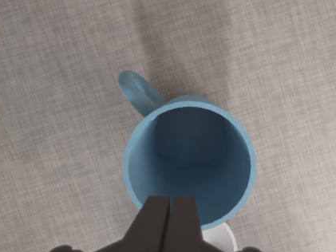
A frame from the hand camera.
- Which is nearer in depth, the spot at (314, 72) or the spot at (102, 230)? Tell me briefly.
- Closer: the spot at (314, 72)
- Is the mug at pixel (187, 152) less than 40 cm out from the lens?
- Yes
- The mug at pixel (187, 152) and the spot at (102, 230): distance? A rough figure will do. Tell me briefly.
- About 12 cm, straight-line.
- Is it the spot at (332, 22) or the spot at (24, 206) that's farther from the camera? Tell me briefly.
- It's the spot at (24, 206).
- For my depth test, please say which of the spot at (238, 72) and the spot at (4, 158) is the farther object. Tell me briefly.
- The spot at (4, 158), it's more distant.
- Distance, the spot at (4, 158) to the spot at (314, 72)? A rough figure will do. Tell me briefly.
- 31 cm
